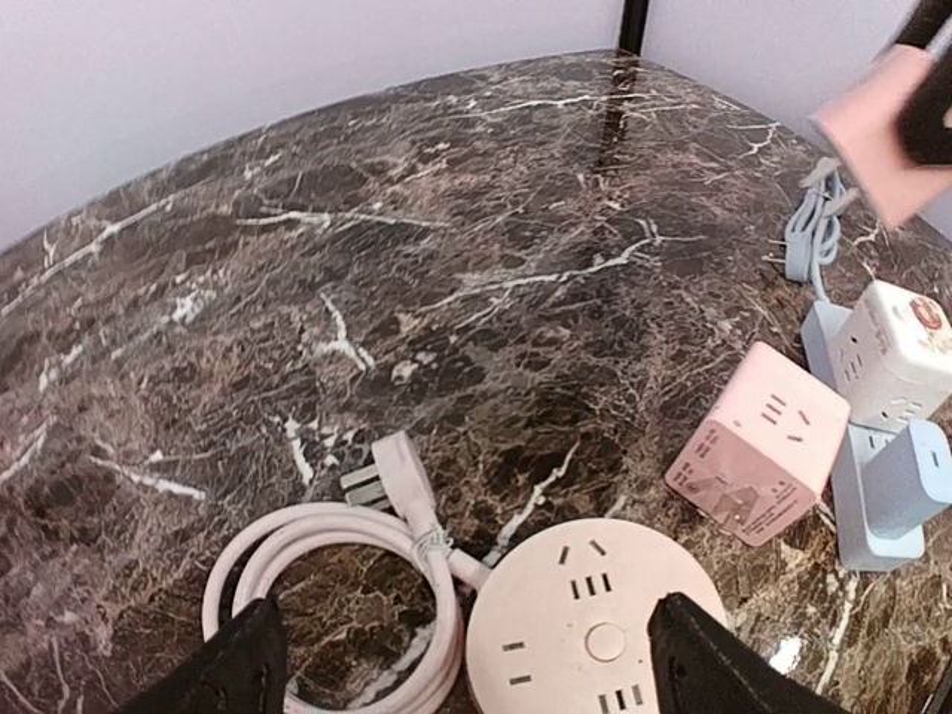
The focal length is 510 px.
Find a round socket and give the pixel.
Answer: (595, 632)
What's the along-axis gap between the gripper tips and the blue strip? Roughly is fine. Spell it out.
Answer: Eight centimetres
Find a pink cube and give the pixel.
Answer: (759, 446)
